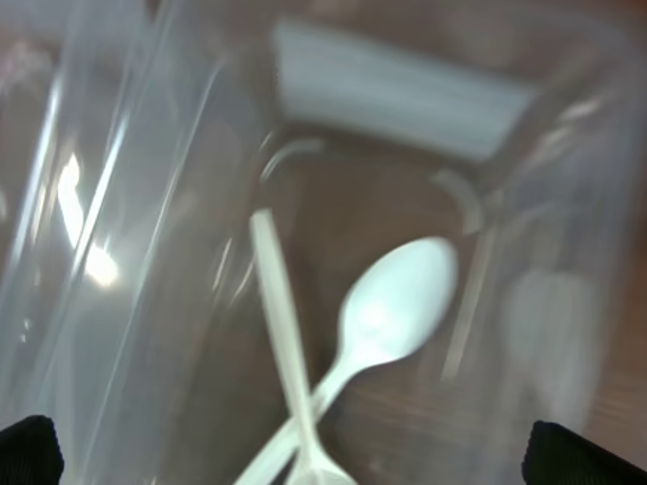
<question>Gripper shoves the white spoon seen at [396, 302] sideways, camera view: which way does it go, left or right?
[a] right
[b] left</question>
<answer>[a]</answer>
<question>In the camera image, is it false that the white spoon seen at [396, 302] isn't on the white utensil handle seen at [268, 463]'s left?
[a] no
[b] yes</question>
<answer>[a]</answer>
